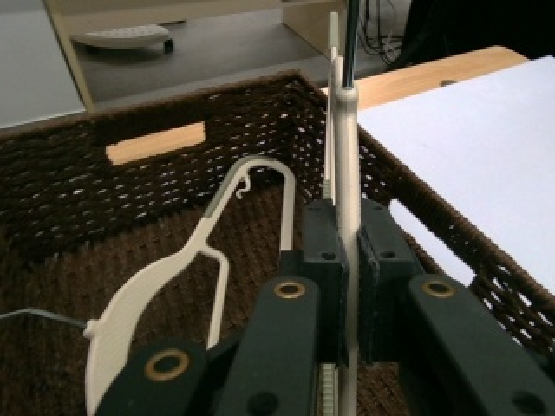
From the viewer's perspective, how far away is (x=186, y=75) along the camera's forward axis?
5.526 feet

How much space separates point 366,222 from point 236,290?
23.2cm

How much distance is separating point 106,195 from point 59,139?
60mm

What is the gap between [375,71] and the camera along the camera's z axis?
1.79 m

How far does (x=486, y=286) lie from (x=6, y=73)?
4.609 feet

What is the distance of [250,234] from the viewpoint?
13.70 inches

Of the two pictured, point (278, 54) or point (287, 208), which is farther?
point (278, 54)

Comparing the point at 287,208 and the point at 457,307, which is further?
the point at 287,208

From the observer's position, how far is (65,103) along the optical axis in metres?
1.31

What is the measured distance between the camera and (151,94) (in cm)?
156.5

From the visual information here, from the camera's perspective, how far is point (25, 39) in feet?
3.72

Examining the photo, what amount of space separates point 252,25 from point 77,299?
6.826ft

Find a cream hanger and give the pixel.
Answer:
(346,174)

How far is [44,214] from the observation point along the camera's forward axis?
0.982ft

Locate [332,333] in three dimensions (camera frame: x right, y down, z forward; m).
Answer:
(0.012, 0.027, 0.080)

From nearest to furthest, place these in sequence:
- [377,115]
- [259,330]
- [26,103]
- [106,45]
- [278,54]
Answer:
1. [259,330]
2. [377,115]
3. [26,103]
4. [106,45]
5. [278,54]

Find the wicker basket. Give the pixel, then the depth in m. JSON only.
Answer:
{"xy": [40, 182], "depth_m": 0.283}

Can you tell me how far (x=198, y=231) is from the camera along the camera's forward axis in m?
0.28

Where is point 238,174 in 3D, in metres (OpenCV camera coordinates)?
(-0.034, -0.030, 0.337)
